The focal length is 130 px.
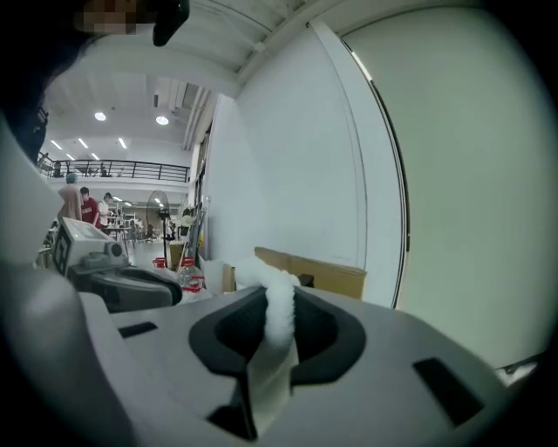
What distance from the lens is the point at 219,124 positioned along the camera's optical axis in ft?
5.606

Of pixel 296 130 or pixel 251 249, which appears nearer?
pixel 296 130

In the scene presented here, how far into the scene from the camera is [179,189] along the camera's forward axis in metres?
4.962

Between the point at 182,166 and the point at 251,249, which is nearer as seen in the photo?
the point at 251,249

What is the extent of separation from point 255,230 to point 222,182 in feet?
2.704

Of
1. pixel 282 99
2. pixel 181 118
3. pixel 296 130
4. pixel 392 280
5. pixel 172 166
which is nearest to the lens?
pixel 392 280

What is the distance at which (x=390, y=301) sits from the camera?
0.861 feet

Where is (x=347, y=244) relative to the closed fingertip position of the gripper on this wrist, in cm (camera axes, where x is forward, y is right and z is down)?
(28.5, 23.0, 1.9)

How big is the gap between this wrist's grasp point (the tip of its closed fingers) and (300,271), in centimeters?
42.5

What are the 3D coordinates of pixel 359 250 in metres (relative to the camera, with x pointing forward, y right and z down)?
(0.356, 0.246, 0.086)

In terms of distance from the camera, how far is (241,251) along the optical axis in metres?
0.944

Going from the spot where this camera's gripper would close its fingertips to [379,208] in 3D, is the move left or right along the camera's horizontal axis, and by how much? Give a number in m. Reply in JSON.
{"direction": "right", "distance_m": 0.282}

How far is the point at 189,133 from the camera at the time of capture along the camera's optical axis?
13.253ft

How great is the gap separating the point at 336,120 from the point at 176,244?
2.779 m

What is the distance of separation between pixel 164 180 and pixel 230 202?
19.341 ft

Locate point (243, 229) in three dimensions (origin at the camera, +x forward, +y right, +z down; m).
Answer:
(0.912, -0.244, 0.054)

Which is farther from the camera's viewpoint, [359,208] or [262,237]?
[262,237]

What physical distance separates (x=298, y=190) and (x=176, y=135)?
6906 mm

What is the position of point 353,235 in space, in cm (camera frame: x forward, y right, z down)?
(37.8, 23.6, 4.3)

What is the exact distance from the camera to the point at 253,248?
32.02 inches

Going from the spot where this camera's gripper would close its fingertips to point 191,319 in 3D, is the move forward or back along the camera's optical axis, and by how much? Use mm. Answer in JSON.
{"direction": "back", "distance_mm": 57}

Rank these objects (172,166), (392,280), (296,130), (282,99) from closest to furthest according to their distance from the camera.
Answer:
(392,280)
(296,130)
(282,99)
(172,166)

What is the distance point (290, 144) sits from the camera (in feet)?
1.907

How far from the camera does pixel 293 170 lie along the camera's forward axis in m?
0.569

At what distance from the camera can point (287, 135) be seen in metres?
0.597

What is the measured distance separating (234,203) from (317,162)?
76.2 centimetres

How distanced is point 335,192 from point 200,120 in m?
5.367
